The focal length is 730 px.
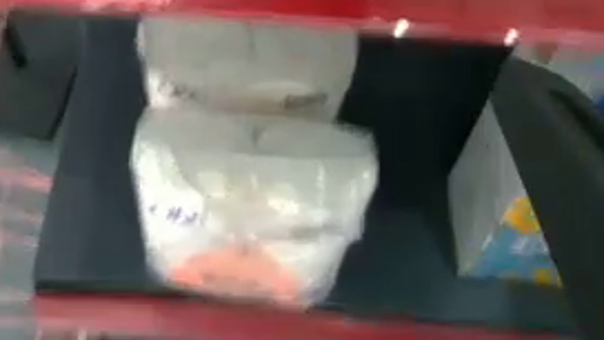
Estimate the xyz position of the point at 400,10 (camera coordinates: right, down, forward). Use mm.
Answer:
(34, -57, 265)

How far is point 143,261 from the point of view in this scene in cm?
60.6

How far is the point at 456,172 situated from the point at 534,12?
413mm

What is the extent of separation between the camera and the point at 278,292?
565 mm

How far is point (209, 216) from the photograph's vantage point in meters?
0.493

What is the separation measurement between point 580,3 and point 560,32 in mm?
11

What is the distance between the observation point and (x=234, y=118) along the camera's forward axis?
50.9 cm

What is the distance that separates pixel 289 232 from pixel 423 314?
0.185m

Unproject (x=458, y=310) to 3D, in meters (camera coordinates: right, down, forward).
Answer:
(0.124, 0.113, 0.641)

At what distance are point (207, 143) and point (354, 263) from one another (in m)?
0.212

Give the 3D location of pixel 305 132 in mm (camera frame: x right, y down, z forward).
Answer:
(1, -27, 510)

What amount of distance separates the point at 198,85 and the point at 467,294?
0.967 feet

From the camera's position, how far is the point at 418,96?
0.719 meters

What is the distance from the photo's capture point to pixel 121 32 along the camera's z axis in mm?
695

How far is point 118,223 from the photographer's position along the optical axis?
619 millimetres

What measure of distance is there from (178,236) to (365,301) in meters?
0.188

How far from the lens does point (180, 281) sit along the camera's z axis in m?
0.580

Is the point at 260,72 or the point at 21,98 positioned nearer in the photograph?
the point at 260,72

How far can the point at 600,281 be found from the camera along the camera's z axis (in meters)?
0.107
